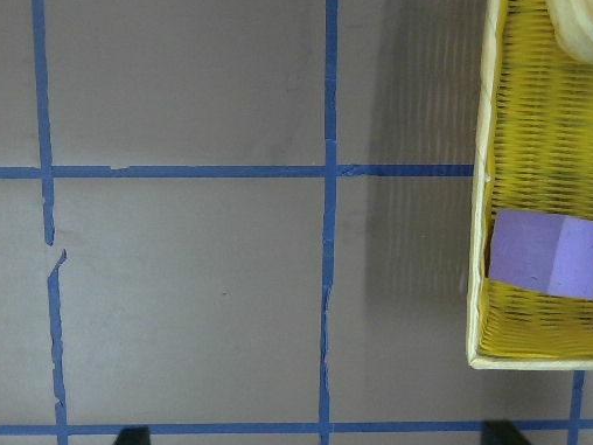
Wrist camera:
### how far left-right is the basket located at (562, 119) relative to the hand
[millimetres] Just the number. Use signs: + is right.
229

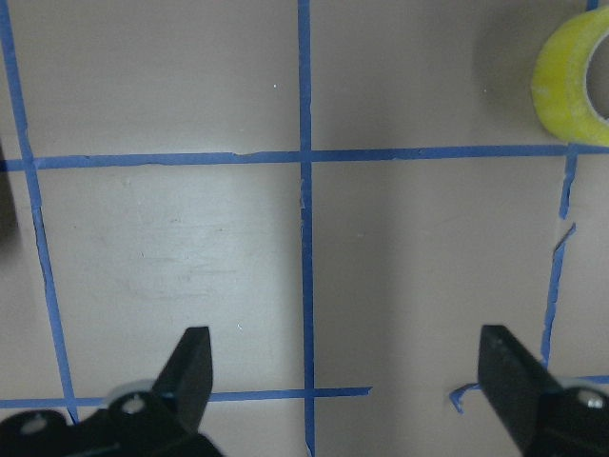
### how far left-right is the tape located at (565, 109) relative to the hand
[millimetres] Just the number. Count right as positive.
180

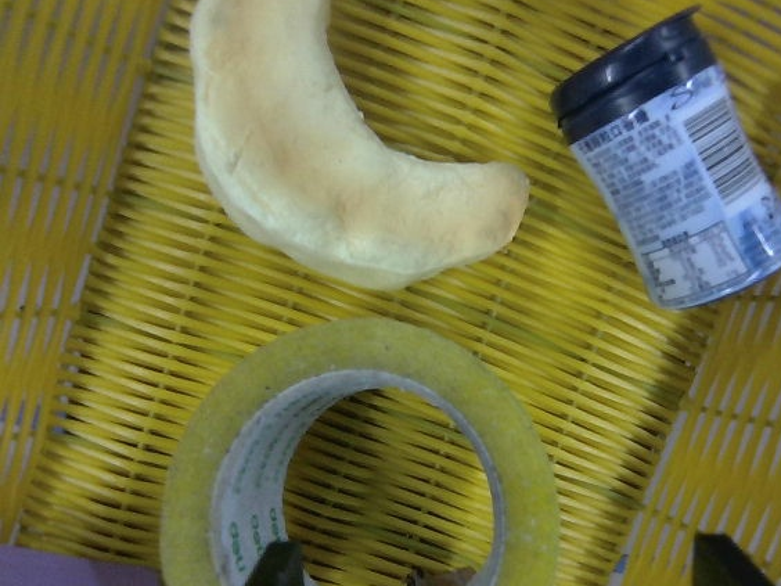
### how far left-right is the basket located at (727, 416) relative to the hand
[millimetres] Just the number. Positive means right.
85

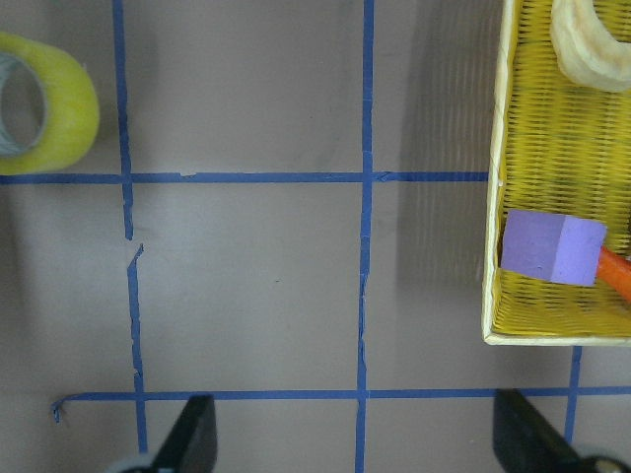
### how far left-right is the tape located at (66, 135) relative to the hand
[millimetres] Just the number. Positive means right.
-220

